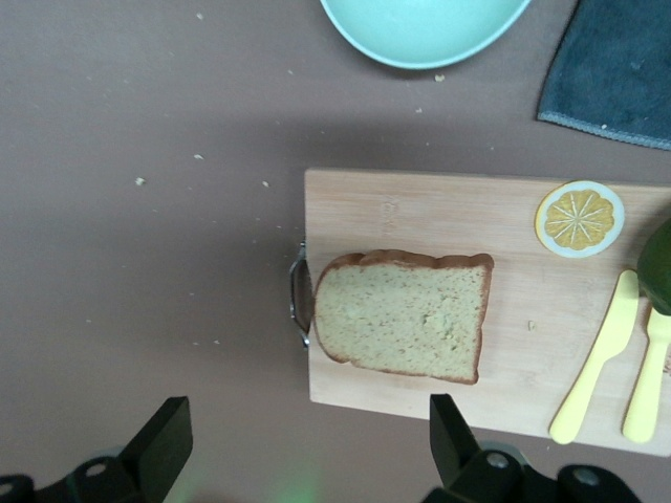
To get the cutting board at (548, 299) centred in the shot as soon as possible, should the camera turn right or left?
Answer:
right
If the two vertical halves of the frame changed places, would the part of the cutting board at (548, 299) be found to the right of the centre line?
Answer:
no
